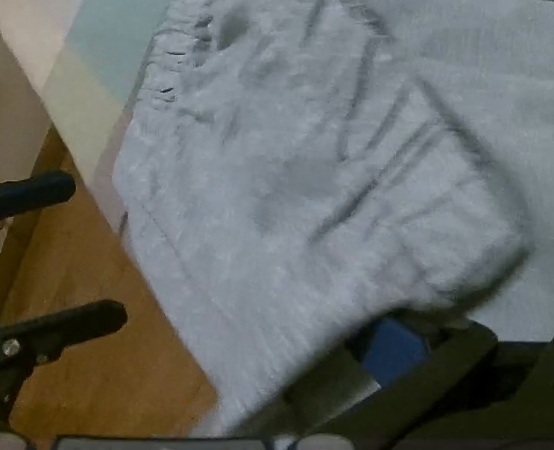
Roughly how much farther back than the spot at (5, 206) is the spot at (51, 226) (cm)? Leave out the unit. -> 154.0
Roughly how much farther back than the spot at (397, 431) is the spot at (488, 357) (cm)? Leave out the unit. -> 2.3
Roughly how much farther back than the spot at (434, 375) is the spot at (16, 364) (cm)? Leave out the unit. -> 12.4
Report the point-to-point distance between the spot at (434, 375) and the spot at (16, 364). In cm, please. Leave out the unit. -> 18.3
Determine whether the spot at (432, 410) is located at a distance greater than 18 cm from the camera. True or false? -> False
